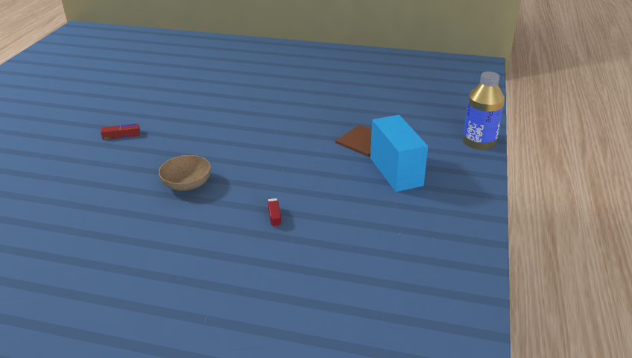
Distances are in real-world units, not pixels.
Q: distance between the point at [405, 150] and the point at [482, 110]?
7.5 inches

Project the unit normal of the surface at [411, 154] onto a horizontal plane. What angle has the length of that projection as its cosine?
0 deg

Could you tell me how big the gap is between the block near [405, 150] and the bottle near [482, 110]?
5.0 inches

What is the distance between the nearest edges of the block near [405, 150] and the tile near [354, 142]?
0.2 inches

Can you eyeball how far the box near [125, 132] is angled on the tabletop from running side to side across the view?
11 deg

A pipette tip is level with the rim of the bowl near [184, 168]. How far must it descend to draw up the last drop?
1.1 inches

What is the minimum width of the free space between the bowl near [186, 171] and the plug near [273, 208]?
4.5 inches

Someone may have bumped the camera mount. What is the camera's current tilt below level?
35 deg

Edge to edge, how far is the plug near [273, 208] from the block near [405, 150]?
7.5 inches

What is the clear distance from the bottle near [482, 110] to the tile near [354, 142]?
5.0 inches

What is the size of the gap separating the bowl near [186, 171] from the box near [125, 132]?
5.9 inches

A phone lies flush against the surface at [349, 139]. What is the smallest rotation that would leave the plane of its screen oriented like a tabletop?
0 deg

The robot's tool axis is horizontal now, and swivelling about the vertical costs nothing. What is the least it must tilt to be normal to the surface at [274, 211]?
89 deg

